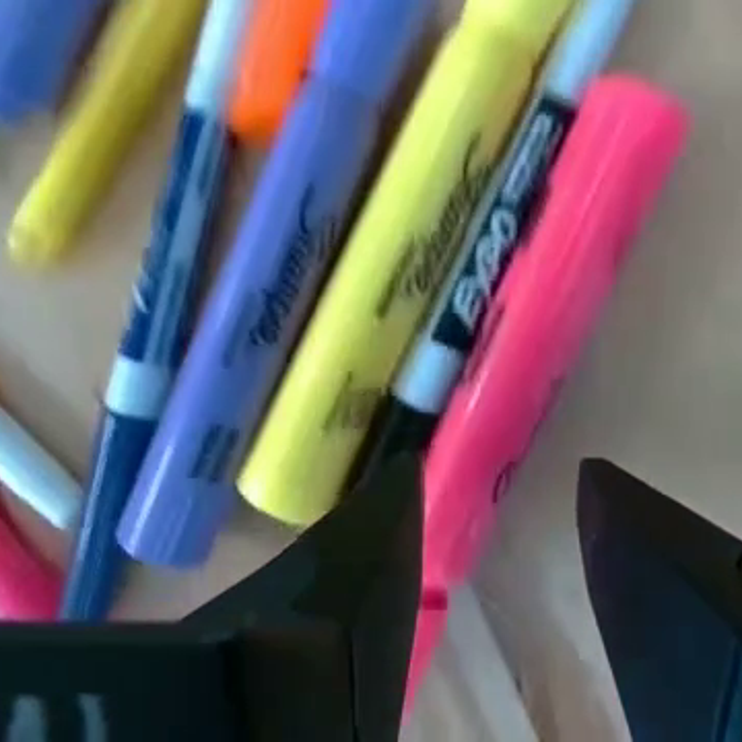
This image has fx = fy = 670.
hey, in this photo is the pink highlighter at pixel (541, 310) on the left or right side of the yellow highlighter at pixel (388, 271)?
Right
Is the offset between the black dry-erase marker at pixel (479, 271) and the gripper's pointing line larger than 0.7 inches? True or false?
True
